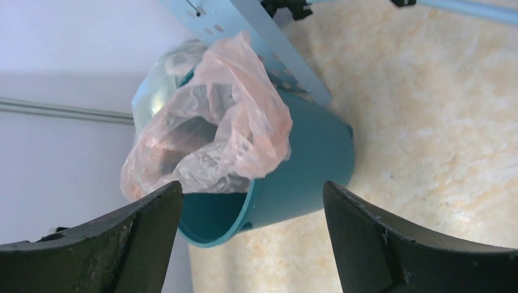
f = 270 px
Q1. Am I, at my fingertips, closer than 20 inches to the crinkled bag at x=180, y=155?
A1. yes

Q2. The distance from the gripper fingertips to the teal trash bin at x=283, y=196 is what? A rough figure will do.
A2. Around 7 inches to the teal trash bin at x=283, y=196.

